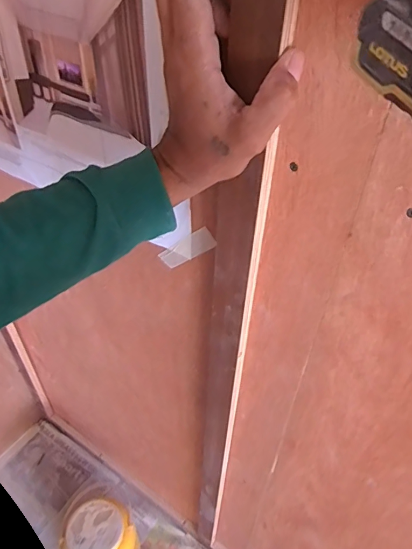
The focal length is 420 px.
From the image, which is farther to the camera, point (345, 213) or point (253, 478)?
point (253, 478)

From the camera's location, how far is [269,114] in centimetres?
28.0

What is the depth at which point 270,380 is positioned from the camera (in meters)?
0.520

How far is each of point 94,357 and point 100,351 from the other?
0.035 meters

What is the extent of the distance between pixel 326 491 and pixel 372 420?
20.7 centimetres

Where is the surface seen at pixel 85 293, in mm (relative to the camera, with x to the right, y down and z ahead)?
(-199, 31, 696)

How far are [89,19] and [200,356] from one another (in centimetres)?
40.3

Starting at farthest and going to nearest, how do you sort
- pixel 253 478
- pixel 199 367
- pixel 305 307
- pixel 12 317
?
pixel 253 478 > pixel 199 367 > pixel 305 307 > pixel 12 317

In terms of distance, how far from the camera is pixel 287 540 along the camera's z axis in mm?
742

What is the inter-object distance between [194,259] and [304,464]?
347 mm

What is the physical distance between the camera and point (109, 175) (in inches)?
13.42

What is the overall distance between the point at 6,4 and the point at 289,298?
1.352ft

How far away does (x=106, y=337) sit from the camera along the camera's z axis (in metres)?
0.751

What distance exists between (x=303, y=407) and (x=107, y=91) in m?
0.419

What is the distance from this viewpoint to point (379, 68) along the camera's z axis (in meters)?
0.186

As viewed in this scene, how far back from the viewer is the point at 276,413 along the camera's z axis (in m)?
0.558

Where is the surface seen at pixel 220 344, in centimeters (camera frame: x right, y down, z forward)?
(1.8, 8.6, 51.0)

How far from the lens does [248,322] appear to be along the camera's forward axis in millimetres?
475

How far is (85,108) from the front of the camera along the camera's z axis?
435mm

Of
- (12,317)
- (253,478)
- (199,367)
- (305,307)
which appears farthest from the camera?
(253,478)

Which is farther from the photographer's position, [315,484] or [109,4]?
[315,484]

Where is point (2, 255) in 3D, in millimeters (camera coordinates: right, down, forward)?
(-151, -14, 315)

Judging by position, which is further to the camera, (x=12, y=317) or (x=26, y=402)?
(x=26, y=402)
